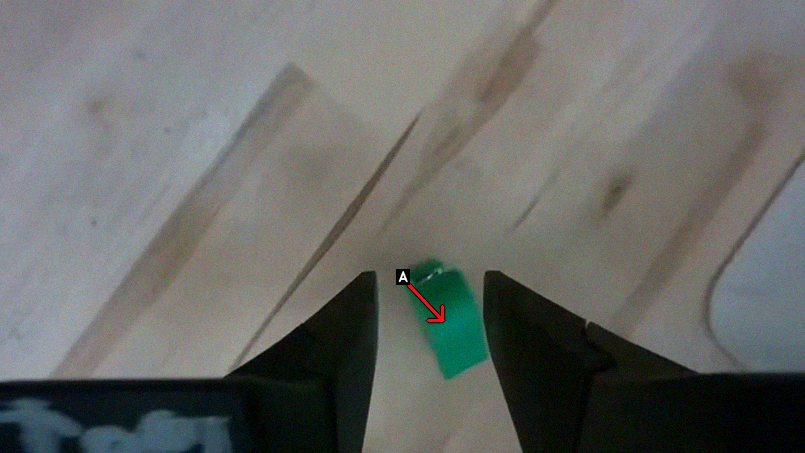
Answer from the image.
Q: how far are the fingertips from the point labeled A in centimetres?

Approximately 2.4 centimetres.

